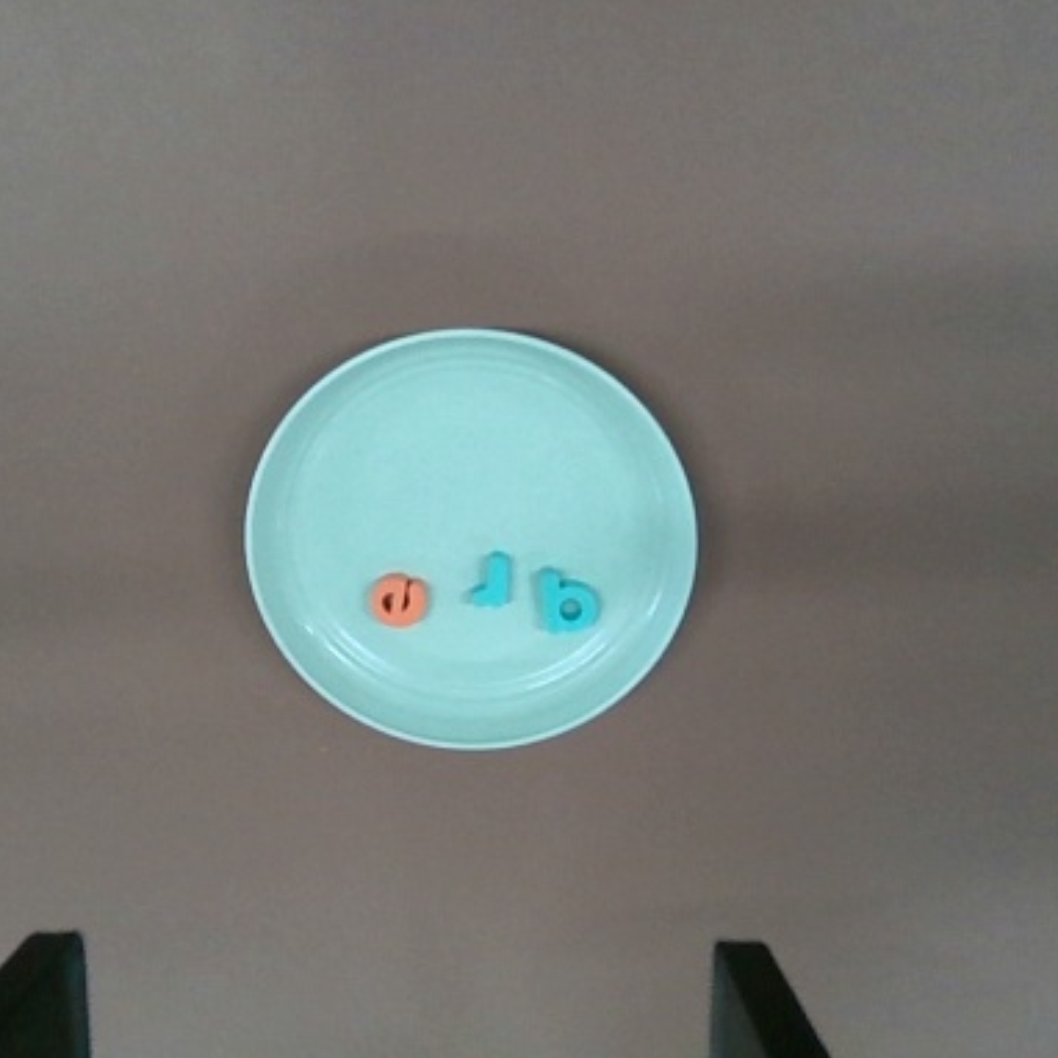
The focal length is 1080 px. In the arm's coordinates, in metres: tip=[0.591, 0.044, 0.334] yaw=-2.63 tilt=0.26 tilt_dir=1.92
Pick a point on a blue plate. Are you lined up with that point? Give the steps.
Blue plate: at (447, 461)
Where the gripper would land: (478, 436)
Offset right in the image ≈ -0.014 m
Offset up in the image ≈ -0.011 m
Image right, in the arm's axes = (cos(yaw), sin(yaw)) = (cos(-2.63), sin(-2.63)) = (-0.872, -0.490)
Image up, in the arm's axes = (-sin(yaw), cos(yaw)) = (0.490, -0.872)
Move = offset right × image right + offset up × image up = -0.014 × (-0.872, -0.490) + (-0.011) × (0.490, -0.872) = (0.007, 0.016) m
New position = tip + move = (0.591, 0.044) + (0.007, 0.016) = (0.598, 0.060) m
Distance to move = √(0.007² + 0.016²) = 0.017 m
Lined up (within 0.02 m)? 0.017 < 0.02, so yes
